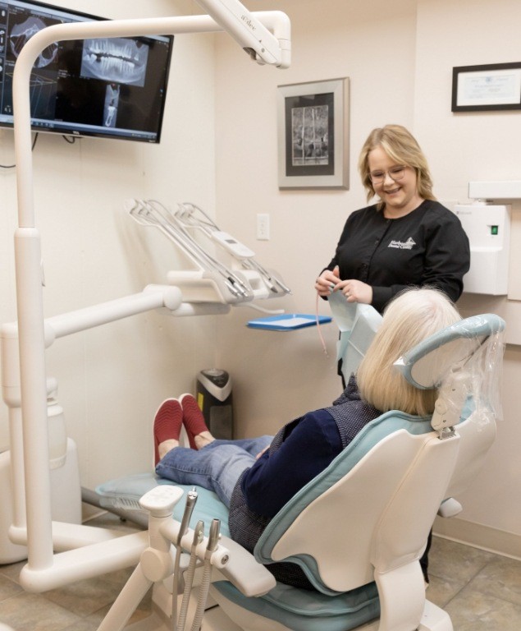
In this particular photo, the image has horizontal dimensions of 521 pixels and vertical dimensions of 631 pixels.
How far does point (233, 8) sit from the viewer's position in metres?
1.34

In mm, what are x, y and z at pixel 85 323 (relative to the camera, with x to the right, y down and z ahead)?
(-536, 24, 2273)

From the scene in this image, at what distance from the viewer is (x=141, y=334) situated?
321 cm

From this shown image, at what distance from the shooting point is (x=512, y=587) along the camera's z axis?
2535mm

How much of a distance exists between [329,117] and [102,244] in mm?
1070

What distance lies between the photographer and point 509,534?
9.02 feet

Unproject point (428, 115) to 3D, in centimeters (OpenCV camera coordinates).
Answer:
(62, -74, 273)

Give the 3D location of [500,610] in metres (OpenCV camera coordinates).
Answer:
(0.77, 0.95, 2.39)

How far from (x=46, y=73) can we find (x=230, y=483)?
59.6 inches

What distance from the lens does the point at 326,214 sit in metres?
3.16

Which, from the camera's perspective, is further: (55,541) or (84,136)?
(84,136)

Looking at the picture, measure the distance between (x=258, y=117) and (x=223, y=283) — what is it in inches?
36.1

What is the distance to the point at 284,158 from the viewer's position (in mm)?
3248

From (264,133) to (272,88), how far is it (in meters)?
0.20

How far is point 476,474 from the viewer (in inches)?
79.4

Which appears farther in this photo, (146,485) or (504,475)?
(504,475)

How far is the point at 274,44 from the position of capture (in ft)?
4.75

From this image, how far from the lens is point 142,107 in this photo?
2910mm

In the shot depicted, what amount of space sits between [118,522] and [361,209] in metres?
1.58

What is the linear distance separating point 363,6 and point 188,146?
3.15ft

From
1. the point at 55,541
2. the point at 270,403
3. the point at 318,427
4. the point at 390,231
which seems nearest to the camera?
the point at 318,427

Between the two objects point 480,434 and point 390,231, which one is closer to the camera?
point 480,434

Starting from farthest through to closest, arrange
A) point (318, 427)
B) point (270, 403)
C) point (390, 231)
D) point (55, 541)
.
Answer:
point (270, 403) → point (390, 231) → point (55, 541) → point (318, 427)
